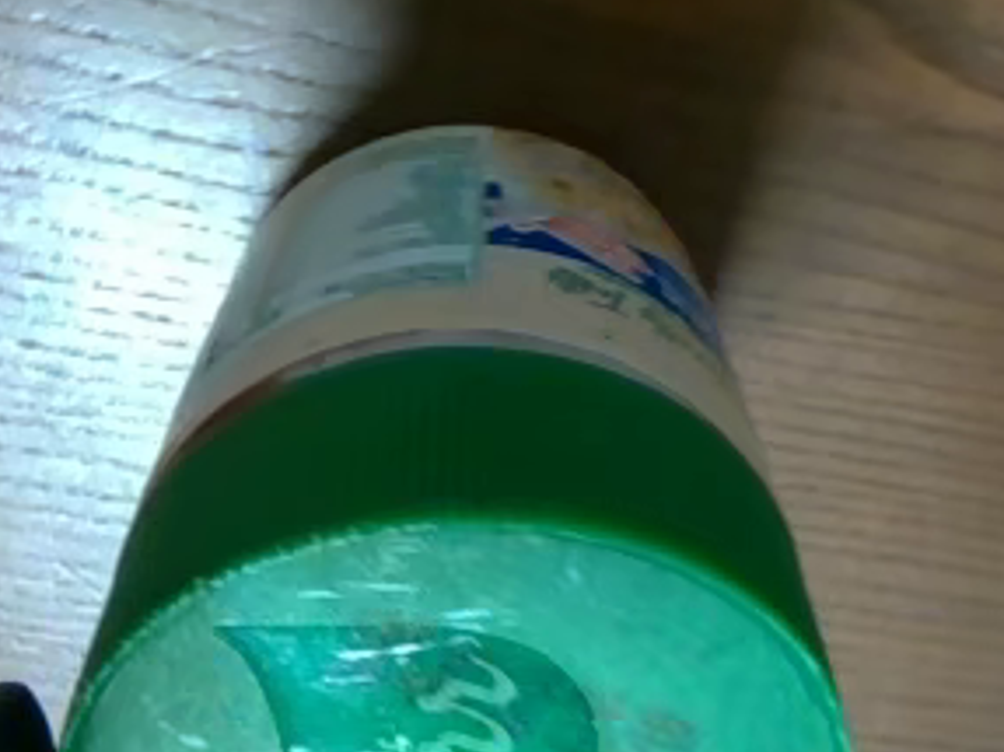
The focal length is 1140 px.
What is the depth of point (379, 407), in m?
0.09
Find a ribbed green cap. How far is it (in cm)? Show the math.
Position in the image: (460, 729)
Edges: (89, 659), (823, 659)
Size in the image = 823 - 89 = 734 px
Actual size ≈ 5.5 cm
Distance = focal length · actual size / size in the image = 1140 · 5.5 / 734 = 8.5 cm
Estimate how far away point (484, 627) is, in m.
0.08
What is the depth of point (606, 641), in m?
0.09
